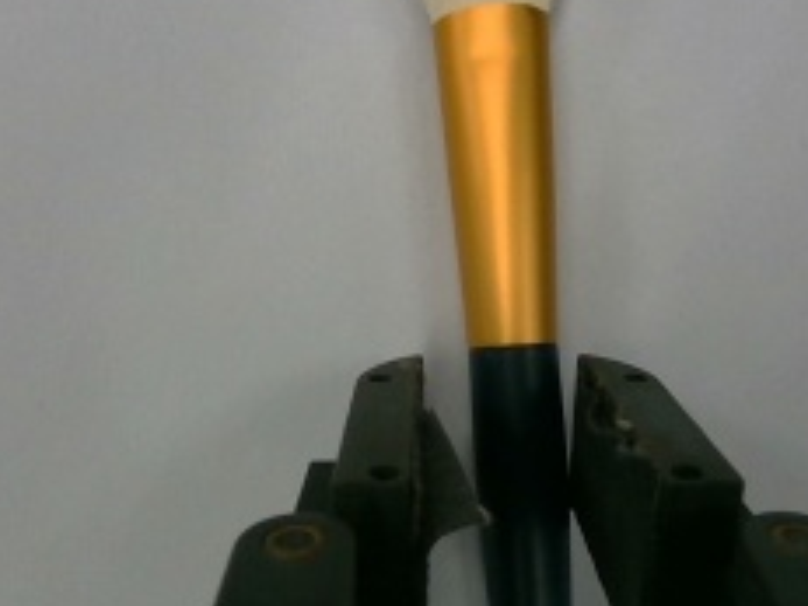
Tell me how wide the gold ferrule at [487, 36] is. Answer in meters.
0.012 m.
